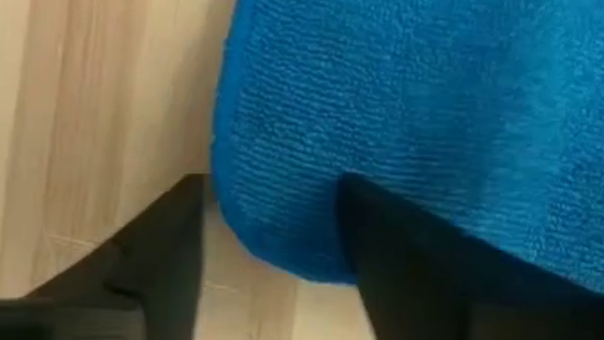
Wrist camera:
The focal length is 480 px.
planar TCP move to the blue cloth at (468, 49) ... right by 0.038m and up by 0.033m
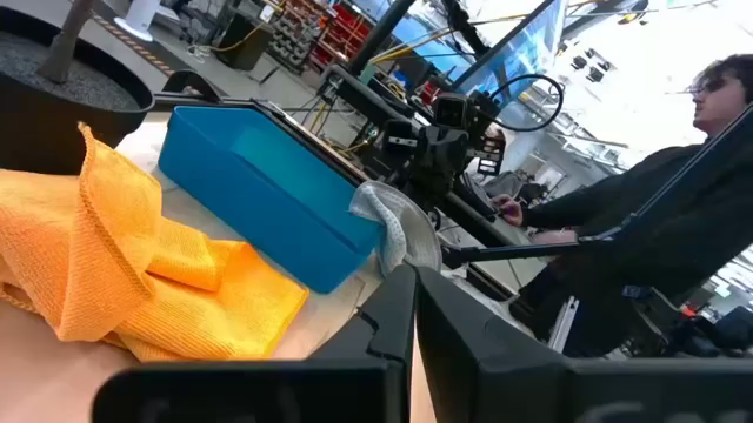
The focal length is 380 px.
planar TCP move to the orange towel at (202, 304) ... left by 0.156m and down by 0.120m
